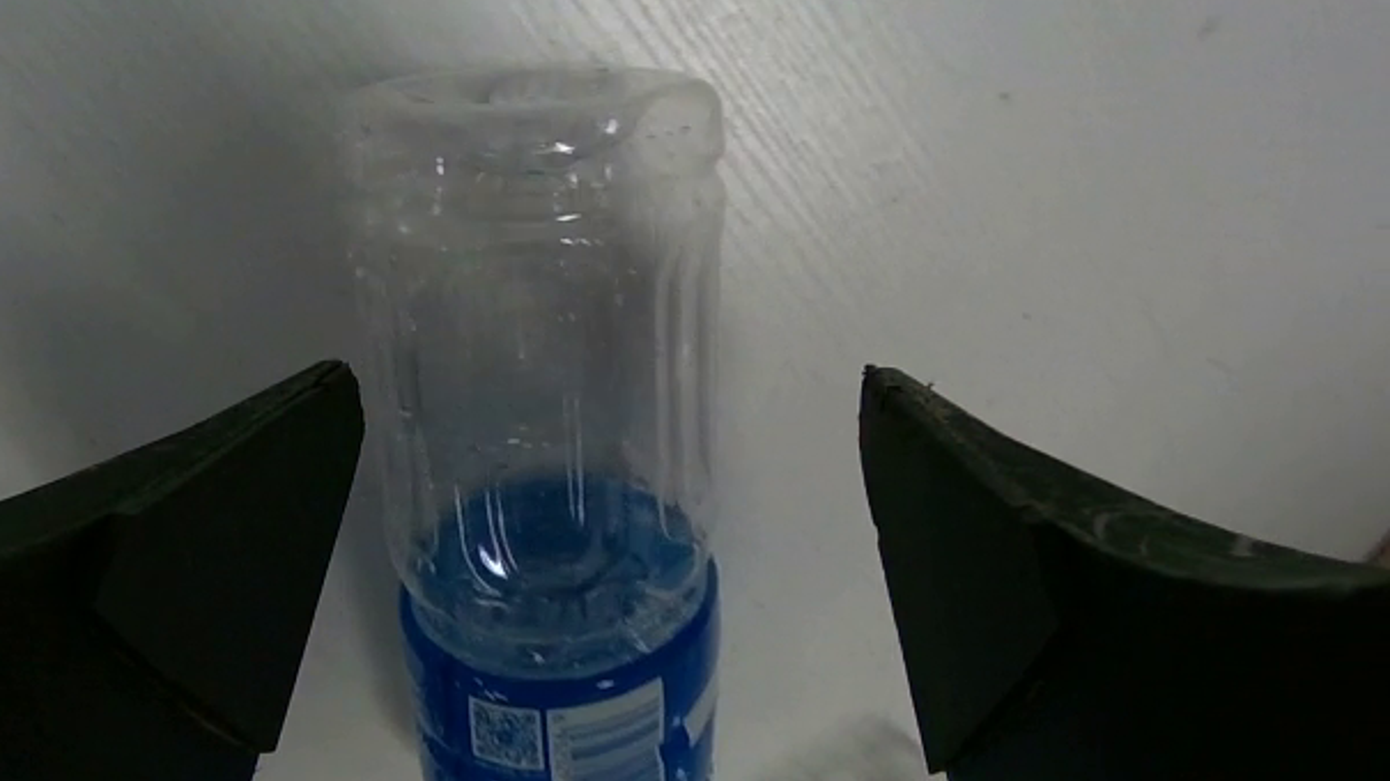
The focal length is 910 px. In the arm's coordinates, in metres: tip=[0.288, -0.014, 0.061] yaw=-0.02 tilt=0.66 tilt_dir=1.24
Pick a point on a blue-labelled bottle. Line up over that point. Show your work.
Blue-labelled bottle: at (541, 207)
Going straight down, the gripper lands at: (561, 304)
Error right in the image ≈ -0.003 m
Error up in the image ≈ 0.021 m
Image right, in the arm's axes = (cos(yaw), sin(yaw)) = (cos(-0.02), sin(-0.02)) = (1.000, -0.020)
Image up, in the arm's axes = (-sin(yaw), cos(yaw)) = (0.020, 1.000)
Move = error right × image right + error up × image up = -0.003 × (1.000, -0.020) + 0.021 × (0.020, 1.000) = (-0.003, 0.021) m
Target = tip + move = (0.288, -0.014) + (-0.003, 0.021) = (0.285, 0.007) m
Distance to move = √((-0.003)² + 0.021²) = 0.021 m
Lined up before the move (within 0.02 m)? 0.021 ≥ 0.02, so no
